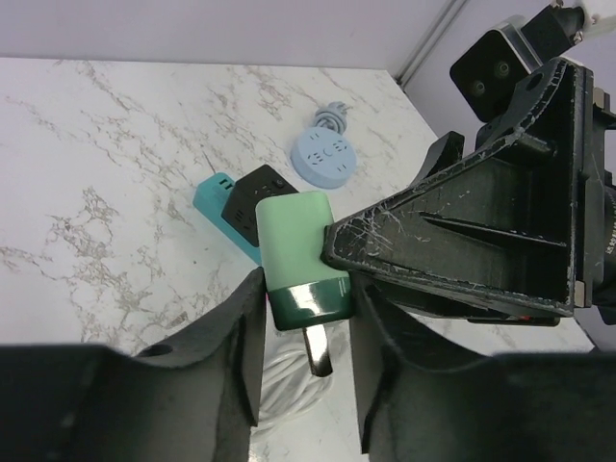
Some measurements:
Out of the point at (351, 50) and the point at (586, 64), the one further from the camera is the point at (351, 50).
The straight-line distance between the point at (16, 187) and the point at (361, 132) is 52.8 centimetres.
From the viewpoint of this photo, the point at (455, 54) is 81.3 centimetres away.
